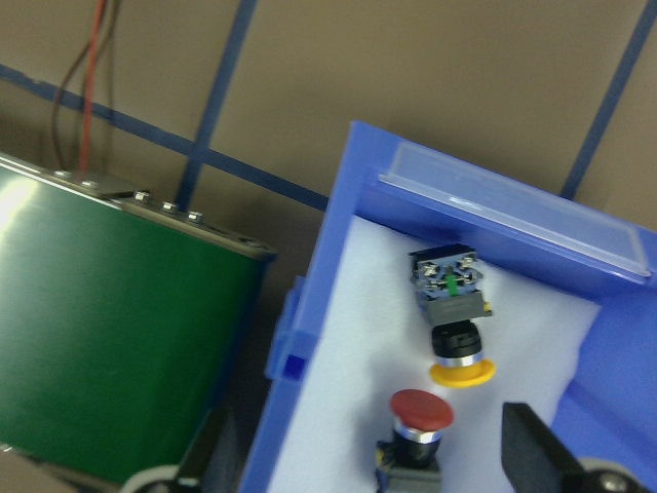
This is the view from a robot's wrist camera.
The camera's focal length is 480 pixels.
[request] What's the actual width across the red button at x=421, y=410 (centimetres)? Format: JSON
[reply] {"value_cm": 3.7}
[request] From the camera, how far is the yellow button at x=461, y=373 (centimetres)? Format: JSON
[reply] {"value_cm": 28.5}
[request] I'd like the distance from the camera to the red button at x=421, y=410. I need it in centimetres. Format: JSON
[reply] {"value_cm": 28.2}
